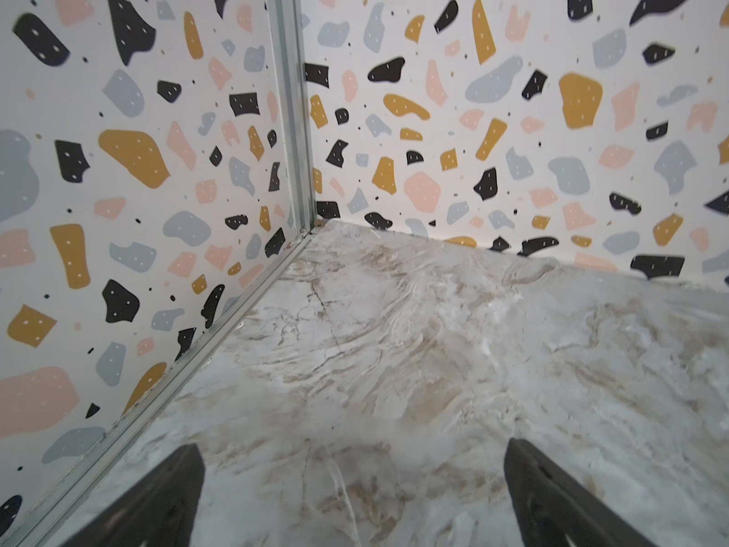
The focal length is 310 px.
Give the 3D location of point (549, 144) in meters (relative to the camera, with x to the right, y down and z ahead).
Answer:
(0.236, -0.153, 0.408)

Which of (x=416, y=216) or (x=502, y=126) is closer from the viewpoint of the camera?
(x=502, y=126)

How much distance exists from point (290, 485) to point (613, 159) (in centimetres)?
48.9

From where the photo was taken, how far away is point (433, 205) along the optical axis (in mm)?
497

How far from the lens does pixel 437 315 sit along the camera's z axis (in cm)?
35.4

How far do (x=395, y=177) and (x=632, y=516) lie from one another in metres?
0.431

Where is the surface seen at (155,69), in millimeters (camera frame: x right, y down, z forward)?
(-192, -174, 284)

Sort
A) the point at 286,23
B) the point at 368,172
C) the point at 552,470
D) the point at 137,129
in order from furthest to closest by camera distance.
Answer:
the point at 368,172, the point at 286,23, the point at 137,129, the point at 552,470

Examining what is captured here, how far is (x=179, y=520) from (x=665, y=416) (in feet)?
1.189

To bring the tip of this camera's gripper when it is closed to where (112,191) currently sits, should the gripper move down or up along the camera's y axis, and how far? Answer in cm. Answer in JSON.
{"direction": "up", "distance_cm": 12.3}

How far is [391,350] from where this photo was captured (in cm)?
31.3

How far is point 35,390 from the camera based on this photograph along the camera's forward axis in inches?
8.98

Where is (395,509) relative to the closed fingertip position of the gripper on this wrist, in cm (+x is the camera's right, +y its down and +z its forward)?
(2.5, 9.7, 11.3)

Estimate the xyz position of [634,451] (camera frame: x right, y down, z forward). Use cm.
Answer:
(21.1, 13.0, 23.9)

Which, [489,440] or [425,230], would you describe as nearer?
[489,440]

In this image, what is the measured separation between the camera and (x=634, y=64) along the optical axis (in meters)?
0.349

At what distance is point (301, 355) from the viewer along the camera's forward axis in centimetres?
30.4

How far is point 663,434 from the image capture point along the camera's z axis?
251mm

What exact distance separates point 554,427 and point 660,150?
341 millimetres

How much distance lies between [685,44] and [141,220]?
565 mm

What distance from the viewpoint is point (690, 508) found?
210 millimetres

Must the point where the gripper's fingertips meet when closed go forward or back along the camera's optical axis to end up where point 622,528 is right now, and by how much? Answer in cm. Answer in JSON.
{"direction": "back", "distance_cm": 3.1}

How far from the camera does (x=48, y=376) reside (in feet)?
0.772

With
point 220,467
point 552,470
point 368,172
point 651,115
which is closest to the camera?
point 552,470

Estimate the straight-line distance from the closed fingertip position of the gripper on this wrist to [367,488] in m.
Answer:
0.151

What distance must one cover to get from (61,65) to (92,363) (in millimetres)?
223

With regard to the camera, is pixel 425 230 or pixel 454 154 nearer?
pixel 454 154
